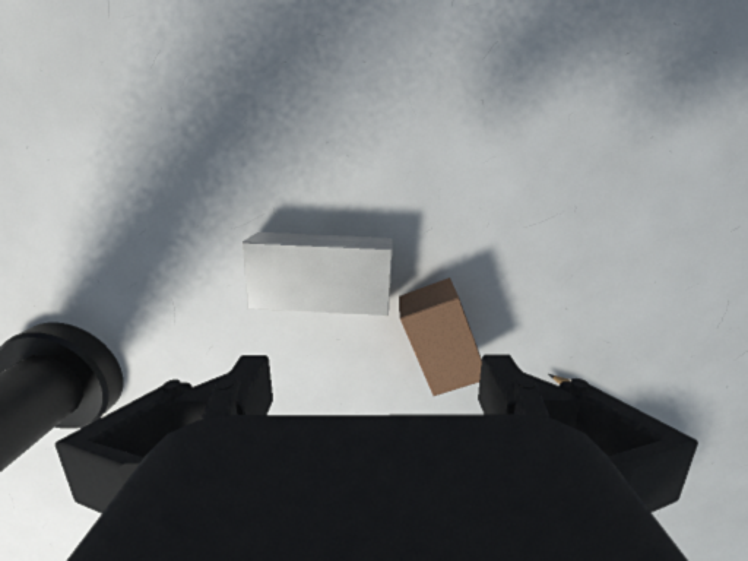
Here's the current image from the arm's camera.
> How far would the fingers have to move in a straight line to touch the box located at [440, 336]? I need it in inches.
4.8 inches
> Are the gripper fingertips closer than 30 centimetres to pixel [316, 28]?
yes
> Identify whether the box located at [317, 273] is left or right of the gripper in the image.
left
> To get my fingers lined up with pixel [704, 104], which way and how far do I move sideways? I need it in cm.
right: 19.9 centimetres
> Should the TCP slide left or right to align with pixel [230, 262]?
left
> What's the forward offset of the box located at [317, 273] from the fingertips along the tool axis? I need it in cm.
11.8 centimetres
